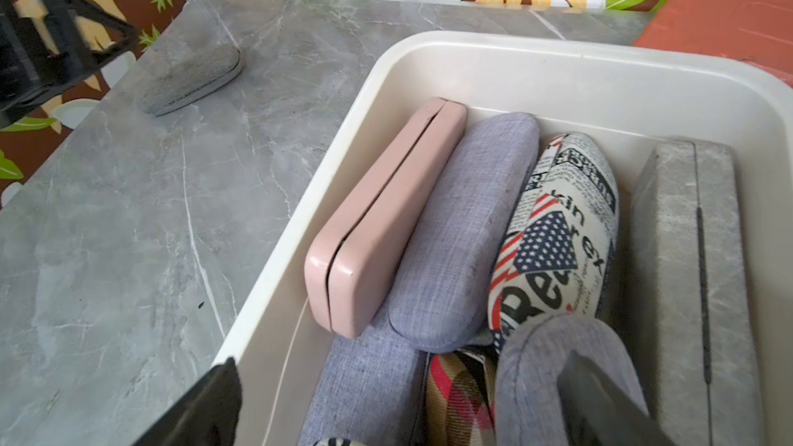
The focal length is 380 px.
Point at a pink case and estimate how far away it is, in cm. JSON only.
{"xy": [359, 245], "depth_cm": 18.5}
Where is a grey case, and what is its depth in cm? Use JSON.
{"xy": [689, 328], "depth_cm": 16.6}
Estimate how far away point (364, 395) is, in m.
0.218
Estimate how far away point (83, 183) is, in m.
0.524
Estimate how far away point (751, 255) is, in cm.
17.9
